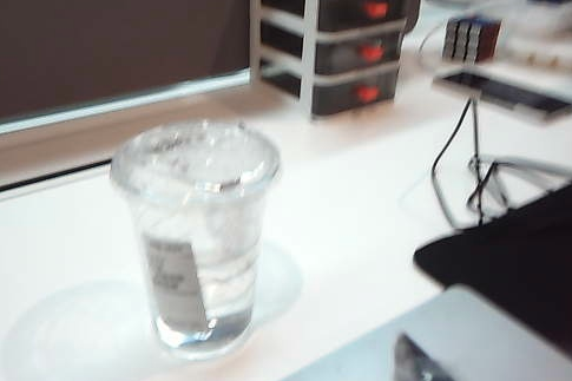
**How far must I push the gripper forward so the fingertips line up with the cup @ column 195, row 179? (in cm) Round it.**
17 cm

